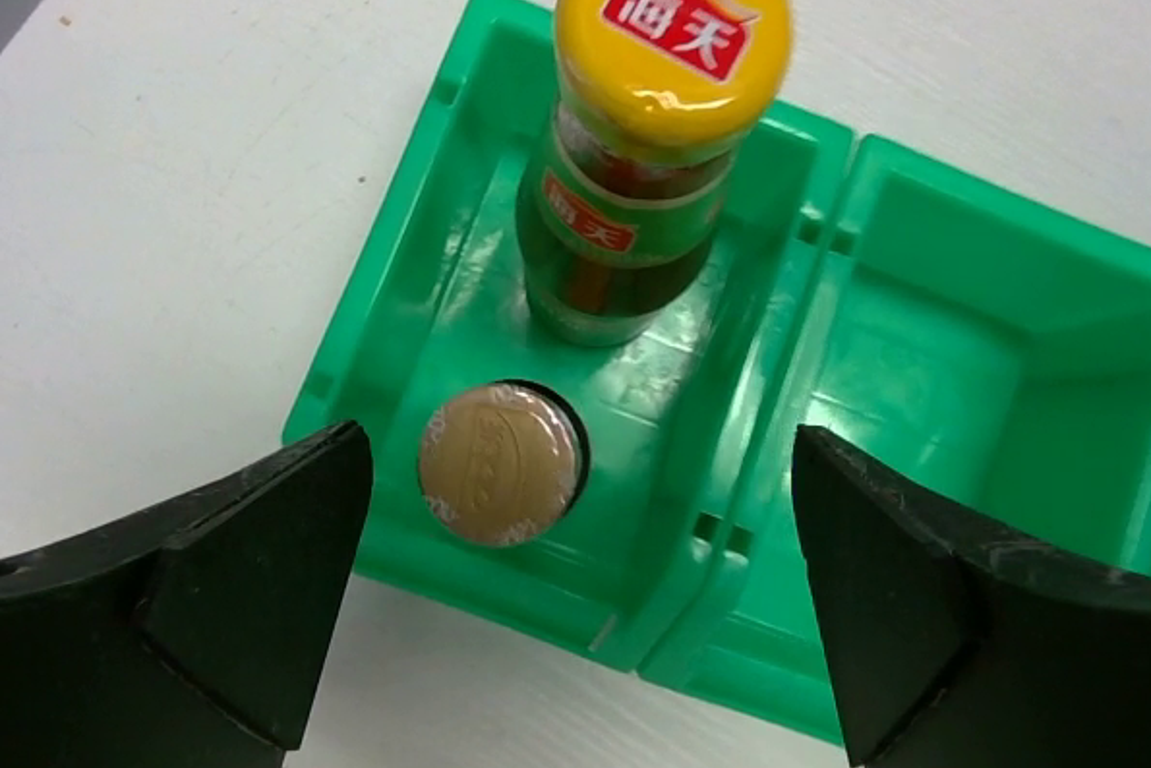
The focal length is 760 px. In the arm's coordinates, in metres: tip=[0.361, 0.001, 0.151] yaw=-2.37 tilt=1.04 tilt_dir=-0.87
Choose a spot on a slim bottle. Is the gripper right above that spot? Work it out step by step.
Slim bottle: pixel (672, 10)
Spot straight below the gripper: (577, 440)
Offset right in the image ~ 0.007 m
Offset up in the image ~ 0.055 m
Image right, in the arm's axes = (cos(yaw), sin(yaw)) = (cos(-2.37), sin(-2.37)) = (-0.717, -0.697)
Image up, in the arm's axes = (-sin(yaw), cos(yaw)) = (0.697, -0.717)
Move = offset right * image right + offset up * image up = 0.007 * (-0.717, -0.697) + 0.055 * (0.697, -0.717) = (0.033, -0.044) m
New position = tip + move = (0.361, 0.001) + (0.033, -0.044) = (0.394, -0.043) m
Distance to move = sqrt(0.033**2 + (-0.044)**2) = 0.055 m
Lined up (within 0.02 m)? 0.055 >= 0.02, so no
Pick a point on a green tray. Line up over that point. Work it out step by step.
Green tray: pixel (1026, 358)
Spot straight below the gripper: (577, 440)
Offset right in the image ~ 0.185 m
Offset up in the image ~ 0.039 m
Image right, in the arm's axes = (cos(yaw), sin(yaw)) = (cos(-2.37), sin(-2.37)) = (-0.717, -0.697)
Image up, in the arm's axes = (-sin(yaw), cos(yaw)) = (0.697, -0.717)
Move = offset right * image right + offset up * image up = 0.185 * (-0.717, -0.697) + 0.039 * (0.697, -0.717) = (-0.105, -0.157) m
New position = tip + move = (0.361, 0.001) + (-0.105, -0.157) = (0.256, -0.156) m
Distance to move = sqrt((-0.105)**2 + (-0.157)**2) = 0.189 m
Lined up before moving (within 0.02 m)? 0.189 >= 0.02, so no
